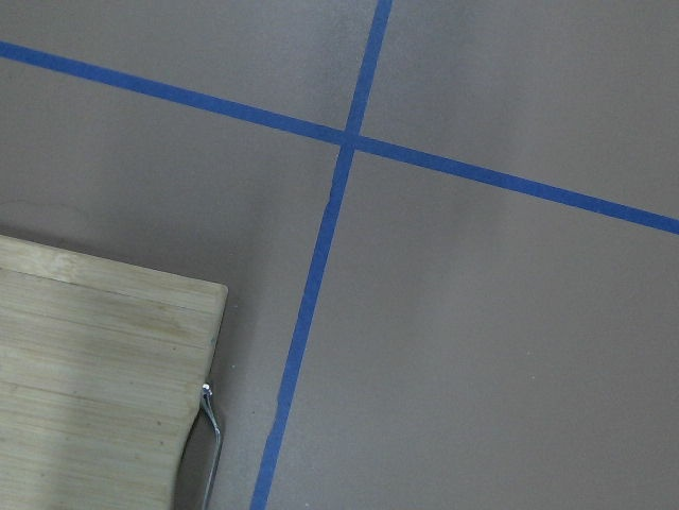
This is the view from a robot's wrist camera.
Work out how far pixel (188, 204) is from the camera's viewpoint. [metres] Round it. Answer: It's about 0.33 metres away.
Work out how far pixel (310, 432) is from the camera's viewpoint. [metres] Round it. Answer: 0.33 metres.
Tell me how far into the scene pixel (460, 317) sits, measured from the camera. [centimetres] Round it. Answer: Maybe 35 centimetres.
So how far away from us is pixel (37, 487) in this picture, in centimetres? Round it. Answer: Around 30 centimetres.
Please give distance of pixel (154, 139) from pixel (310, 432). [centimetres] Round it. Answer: 23 centimetres
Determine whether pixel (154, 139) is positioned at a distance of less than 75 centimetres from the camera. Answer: Yes.
